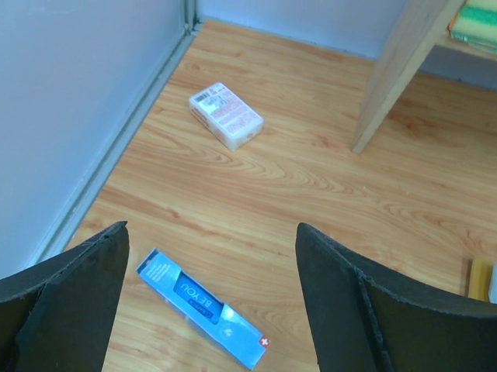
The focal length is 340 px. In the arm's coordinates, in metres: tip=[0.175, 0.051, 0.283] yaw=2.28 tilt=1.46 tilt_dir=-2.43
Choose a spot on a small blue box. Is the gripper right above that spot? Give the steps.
Small blue box: pixel (205, 311)
Going straight down, the gripper lands at: (203, 329)
Error right in the picture ≈ 0.001 m
Error up in the picture ≈ 0.019 m
Picture right, in the arm's axes = (cos(yaw), sin(yaw)) = (cos(2.28), sin(2.28)) = (-0.651, 0.759)
Picture up, in the arm's axes = (-sin(yaw), cos(yaw)) = (-0.759, -0.651)
Move = error right × picture right + error up × picture up = 0.001 × (-0.651, 0.759) + 0.019 × (-0.759, -0.651) = (-0.015, -0.012) m
Target = tip + move = (0.175, 0.051) + (-0.015, -0.012) = (0.160, 0.039) m
Length of the move = √((-0.015)² + (-0.012)²) = 0.019 m
Lined up (within 0.02 m)? 0.019 < 0.02, so yes
